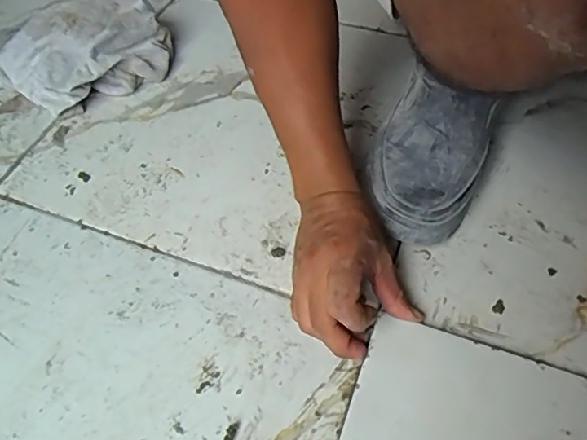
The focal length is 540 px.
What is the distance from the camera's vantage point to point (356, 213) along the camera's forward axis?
1.410ft

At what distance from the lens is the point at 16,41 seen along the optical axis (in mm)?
589

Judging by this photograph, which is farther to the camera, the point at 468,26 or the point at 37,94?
the point at 37,94

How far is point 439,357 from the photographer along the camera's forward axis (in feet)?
1.380

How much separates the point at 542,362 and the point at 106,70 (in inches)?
20.28

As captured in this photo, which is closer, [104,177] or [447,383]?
[447,383]

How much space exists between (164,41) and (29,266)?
314mm

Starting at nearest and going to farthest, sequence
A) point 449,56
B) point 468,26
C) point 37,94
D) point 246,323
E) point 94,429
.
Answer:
1. point 468,26
2. point 449,56
3. point 94,429
4. point 246,323
5. point 37,94

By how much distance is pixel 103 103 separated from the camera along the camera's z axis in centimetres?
61.2

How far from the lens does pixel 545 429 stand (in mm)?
390

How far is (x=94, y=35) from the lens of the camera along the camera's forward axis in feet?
1.962

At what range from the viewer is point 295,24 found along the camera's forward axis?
1.325 feet

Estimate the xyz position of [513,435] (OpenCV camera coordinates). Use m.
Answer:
(0.151, 0.148, 0.388)

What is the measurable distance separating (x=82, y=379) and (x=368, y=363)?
0.732 ft

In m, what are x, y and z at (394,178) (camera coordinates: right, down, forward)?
(0.088, -0.038, 0.477)

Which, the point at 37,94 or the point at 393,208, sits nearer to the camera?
the point at 393,208

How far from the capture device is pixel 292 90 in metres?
0.420

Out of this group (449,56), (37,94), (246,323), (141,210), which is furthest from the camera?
(37,94)

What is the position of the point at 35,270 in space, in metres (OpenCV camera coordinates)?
(-0.235, 0.044, 0.487)

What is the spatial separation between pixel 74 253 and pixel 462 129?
0.375m

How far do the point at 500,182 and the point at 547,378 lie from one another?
0.196 m

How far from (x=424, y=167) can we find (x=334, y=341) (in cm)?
17.5

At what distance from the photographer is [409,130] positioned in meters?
0.508
